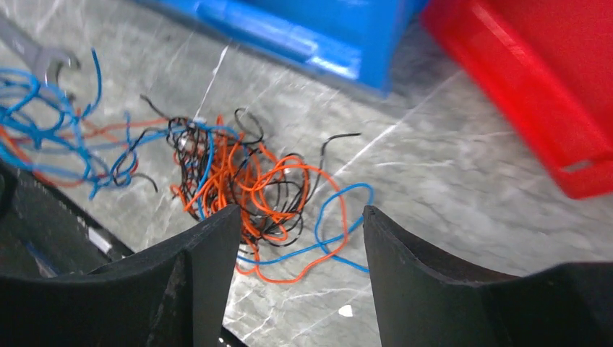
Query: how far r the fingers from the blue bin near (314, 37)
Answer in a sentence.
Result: I'd put it at 0.086 m.
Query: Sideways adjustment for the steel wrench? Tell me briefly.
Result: Estimate: 0.236 m left.
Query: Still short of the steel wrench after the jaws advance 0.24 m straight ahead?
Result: no
